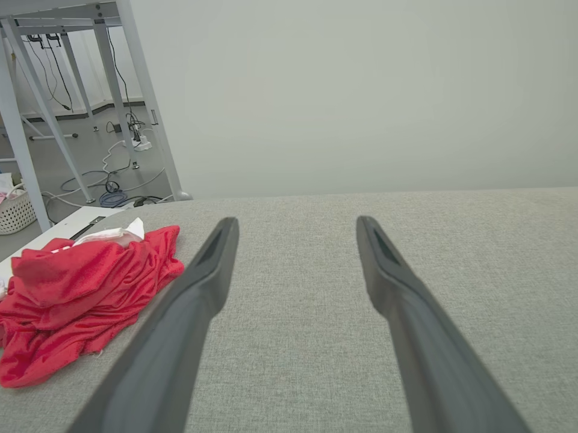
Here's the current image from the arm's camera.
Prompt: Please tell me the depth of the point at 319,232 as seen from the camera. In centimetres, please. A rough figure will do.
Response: 38 cm.

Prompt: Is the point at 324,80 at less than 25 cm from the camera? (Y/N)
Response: N.

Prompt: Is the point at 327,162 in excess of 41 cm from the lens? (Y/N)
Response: Y.

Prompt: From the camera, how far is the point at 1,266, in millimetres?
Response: 678 mm.

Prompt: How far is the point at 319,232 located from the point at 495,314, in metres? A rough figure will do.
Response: 0.20 m.

